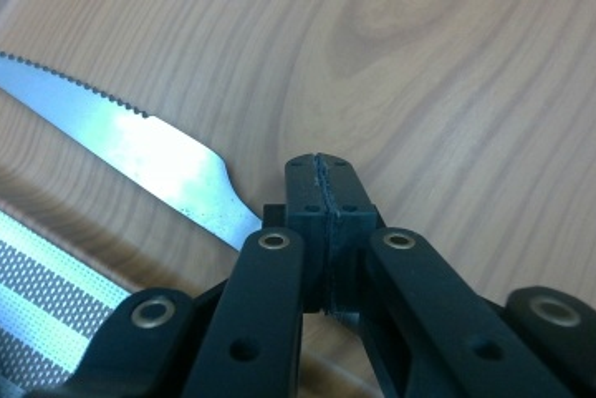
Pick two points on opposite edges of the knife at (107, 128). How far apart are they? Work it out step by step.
True span ≈ 1.8 cm
Edge pixels: (92, 152), (124, 103)
Apparent span = sqrt((124 - 92)^2 + (152 - 103)^2) = 59 px
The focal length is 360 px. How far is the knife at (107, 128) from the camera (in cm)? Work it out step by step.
Depth = focal length * true span / apparent span = 360 * 1.8 / 59 = 11.0 cm
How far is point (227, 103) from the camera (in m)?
0.115
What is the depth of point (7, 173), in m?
0.112
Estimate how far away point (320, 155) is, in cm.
9.7
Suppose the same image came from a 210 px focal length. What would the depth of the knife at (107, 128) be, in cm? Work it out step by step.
Depth = focal length * true span / apparent span = 210 * 1.8 / 59 = 6.4 cm
